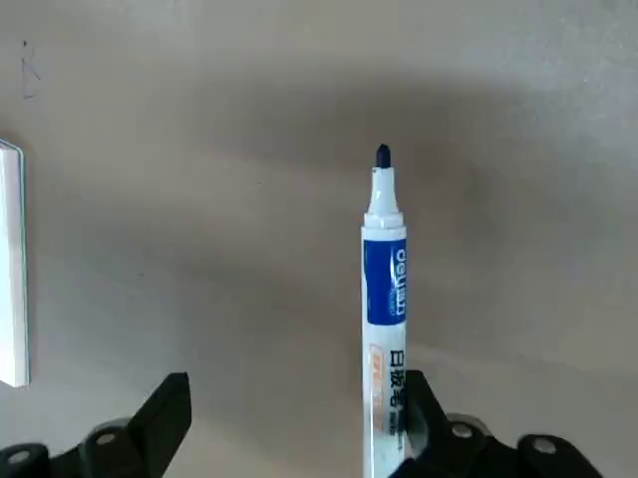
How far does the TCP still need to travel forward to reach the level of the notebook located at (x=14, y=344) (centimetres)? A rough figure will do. Around 14 centimetres forward.
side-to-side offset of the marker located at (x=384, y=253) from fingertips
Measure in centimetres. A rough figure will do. Looks like 3 centimetres to the right.
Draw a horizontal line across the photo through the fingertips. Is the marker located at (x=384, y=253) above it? Yes.
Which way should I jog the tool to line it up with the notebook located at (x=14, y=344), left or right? I'm going with left.
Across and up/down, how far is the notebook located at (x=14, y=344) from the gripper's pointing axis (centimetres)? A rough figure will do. Move the gripper 23 centimetres to the left and 4 centimetres down.
